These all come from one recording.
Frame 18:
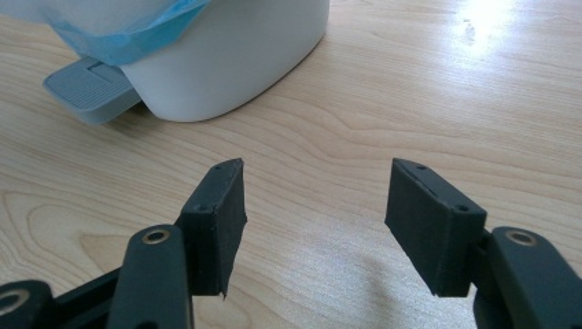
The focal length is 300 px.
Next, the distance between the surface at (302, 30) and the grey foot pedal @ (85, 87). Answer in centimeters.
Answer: Approximately 14.4 cm
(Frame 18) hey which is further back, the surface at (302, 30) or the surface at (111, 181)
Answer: The surface at (302, 30)
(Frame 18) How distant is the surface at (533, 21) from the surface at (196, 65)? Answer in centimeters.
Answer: Approximately 25.2 cm
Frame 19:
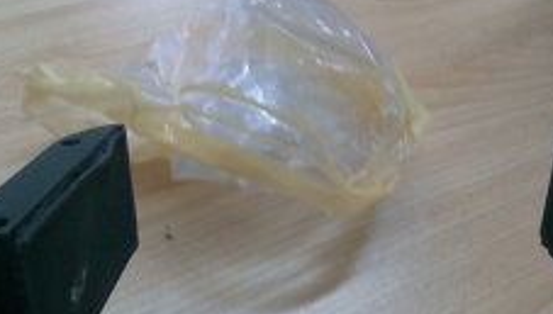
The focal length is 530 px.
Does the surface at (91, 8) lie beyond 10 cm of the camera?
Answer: Yes
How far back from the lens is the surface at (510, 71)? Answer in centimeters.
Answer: Approximately 24.3 cm
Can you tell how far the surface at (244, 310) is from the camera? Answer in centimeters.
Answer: Approximately 17.2 cm
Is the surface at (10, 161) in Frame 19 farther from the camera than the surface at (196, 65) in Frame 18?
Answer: Yes
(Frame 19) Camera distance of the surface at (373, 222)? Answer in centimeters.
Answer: Approximately 19.3 cm
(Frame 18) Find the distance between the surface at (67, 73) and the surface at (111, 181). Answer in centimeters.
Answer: Approximately 8.6 cm
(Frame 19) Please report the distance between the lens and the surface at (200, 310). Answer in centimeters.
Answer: Approximately 17.1 cm
